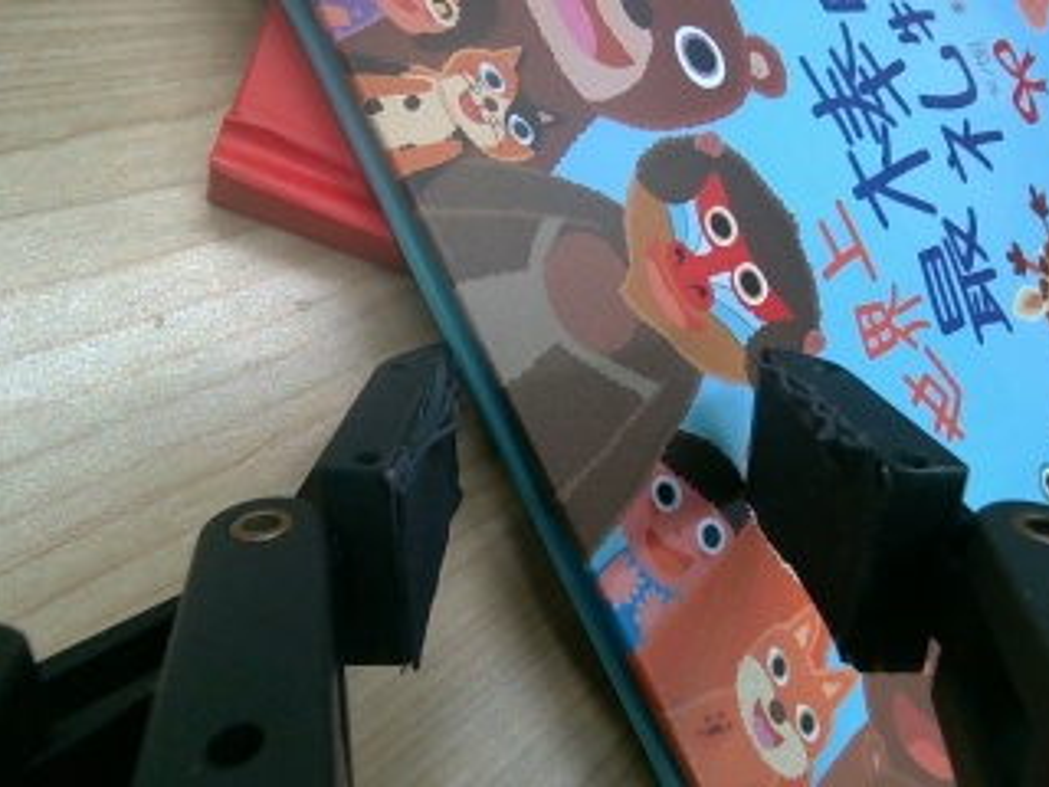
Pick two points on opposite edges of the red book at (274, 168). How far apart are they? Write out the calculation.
Actual span ≈ 2.1 cm
Endpoints: (209, 201), (341, 135)
Span in pixels = √((341 − 209)² + (201 − 135)²) = 148 px
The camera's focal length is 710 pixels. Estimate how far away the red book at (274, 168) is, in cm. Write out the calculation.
Depth = focal length × actual span / span in pixels = 710 × 2.1 / 148 = 10.1 cm
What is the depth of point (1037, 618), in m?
0.052
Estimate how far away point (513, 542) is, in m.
0.112
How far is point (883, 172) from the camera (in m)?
0.144
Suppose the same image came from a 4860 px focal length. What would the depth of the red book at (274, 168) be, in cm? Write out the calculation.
Depth = focal length × actual span / span in pixels = 4860 × 2.1 / 148 = 69.0 cm
